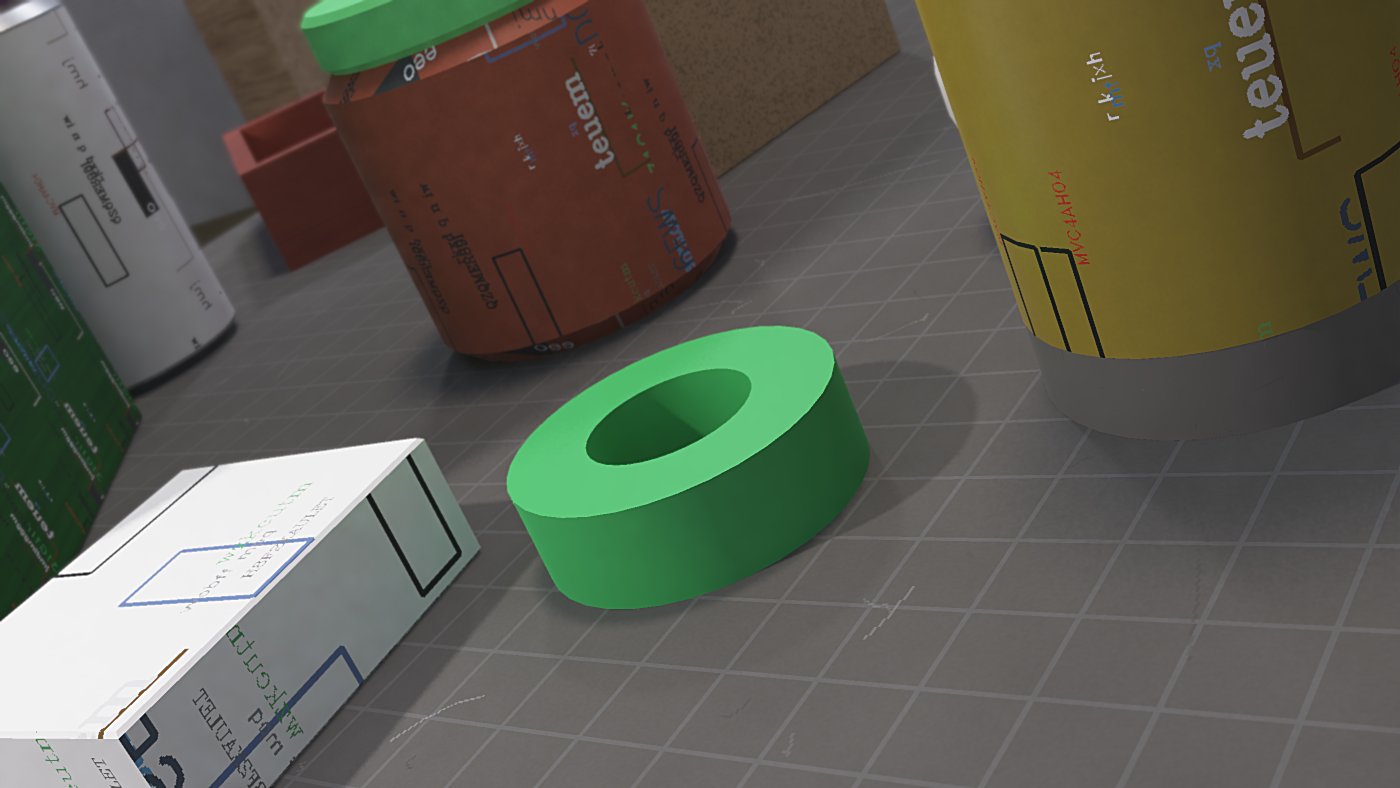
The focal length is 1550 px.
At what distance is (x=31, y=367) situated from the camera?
1.356ft

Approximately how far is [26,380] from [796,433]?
245 millimetres

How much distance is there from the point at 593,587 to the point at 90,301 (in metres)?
0.293

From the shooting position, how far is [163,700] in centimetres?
23.9

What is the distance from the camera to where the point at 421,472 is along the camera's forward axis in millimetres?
292

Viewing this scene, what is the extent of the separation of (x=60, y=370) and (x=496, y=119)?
16.1 centimetres

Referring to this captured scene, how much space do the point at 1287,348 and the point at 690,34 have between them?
265mm

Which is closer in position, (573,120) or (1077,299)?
(1077,299)

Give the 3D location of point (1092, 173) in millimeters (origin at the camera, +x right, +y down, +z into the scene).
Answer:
(57, -32, 225)

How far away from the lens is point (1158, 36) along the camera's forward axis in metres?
0.211

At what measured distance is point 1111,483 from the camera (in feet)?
0.782

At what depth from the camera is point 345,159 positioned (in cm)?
57.4

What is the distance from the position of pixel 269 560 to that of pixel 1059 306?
0.458 feet

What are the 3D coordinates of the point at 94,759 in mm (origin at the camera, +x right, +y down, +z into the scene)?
(-93, 56, 239)

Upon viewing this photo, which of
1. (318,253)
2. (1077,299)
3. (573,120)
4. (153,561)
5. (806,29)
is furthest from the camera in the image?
(318,253)

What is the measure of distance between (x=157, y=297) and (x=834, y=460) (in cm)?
31.2

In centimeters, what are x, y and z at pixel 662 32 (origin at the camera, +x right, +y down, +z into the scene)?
(-1.1, -10.5, 45.1)

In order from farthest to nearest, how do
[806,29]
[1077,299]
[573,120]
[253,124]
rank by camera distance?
1. [253,124]
2. [806,29]
3. [573,120]
4. [1077,299]

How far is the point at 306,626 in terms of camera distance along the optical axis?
0.265 metres

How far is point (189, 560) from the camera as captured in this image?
28.3cm

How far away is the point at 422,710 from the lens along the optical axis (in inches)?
10.18

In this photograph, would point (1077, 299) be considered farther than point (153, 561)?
No
